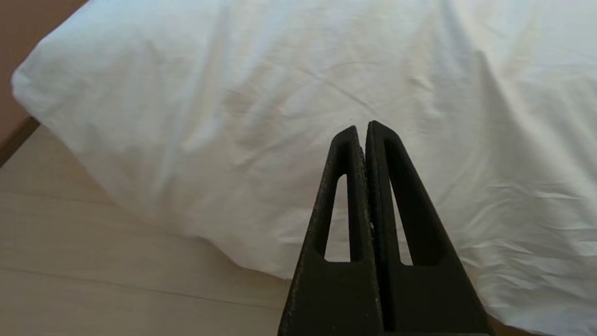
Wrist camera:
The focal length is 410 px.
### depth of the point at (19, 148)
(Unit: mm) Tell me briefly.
I'd estimate 1235 millimeters.

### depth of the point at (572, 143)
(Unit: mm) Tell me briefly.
I'd estimate 403 millimeters.

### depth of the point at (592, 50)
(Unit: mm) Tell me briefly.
I'd estimate 388 millimeters.

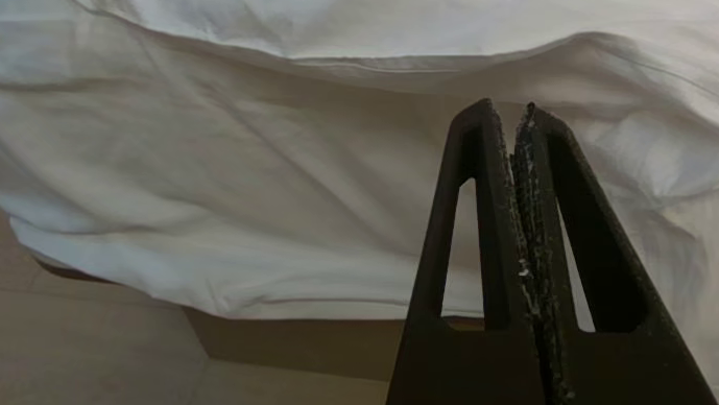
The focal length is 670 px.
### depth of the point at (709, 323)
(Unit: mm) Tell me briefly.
I'd estimate 287 millimeters.

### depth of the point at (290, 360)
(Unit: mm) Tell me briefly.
I'd estimate 894 millimeters.

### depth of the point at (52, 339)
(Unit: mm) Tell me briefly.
I'd estimate 995 millimeters.

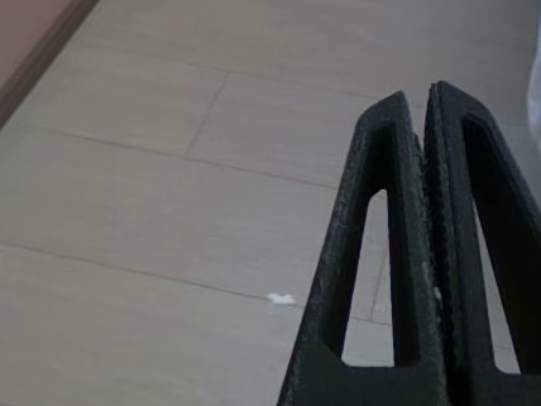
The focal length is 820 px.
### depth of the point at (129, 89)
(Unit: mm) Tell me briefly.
I'd estimate 1261 millimeters.

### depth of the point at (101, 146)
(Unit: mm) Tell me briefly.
I'd estimate 1178 millimeters.

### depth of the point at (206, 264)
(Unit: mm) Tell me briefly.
I'd estimate 1033 millimeters.

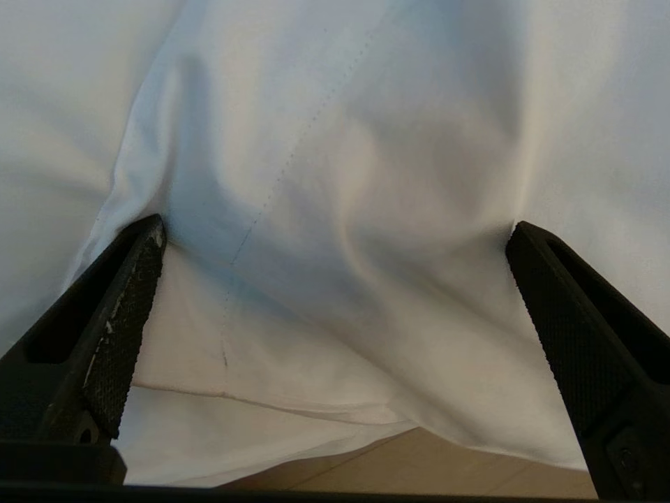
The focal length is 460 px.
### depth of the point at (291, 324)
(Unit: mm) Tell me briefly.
I'd estimate 143 millimeters.

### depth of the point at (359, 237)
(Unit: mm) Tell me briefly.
I'd estimate 130 millimeters.

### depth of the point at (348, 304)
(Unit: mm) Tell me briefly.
I'd estimate 138 millimeters.

